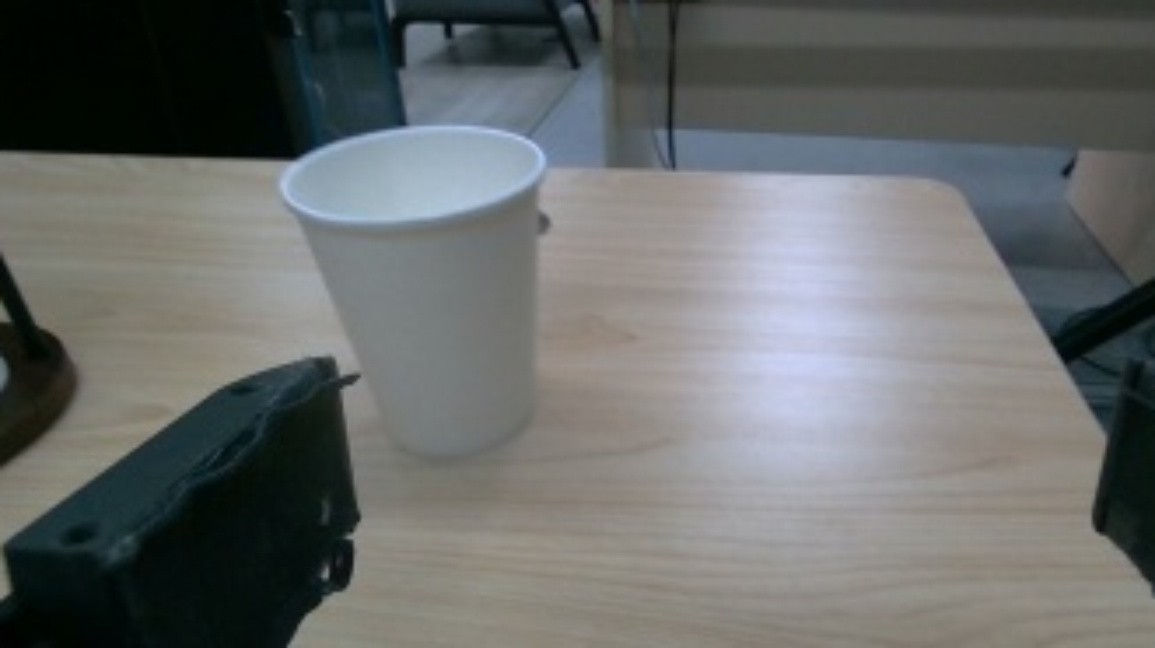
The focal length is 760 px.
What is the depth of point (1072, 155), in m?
2.286
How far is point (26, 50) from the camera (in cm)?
119.9
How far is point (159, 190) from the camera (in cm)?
44.5
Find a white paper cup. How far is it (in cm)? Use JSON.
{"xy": [400, 274], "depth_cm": 20.5}
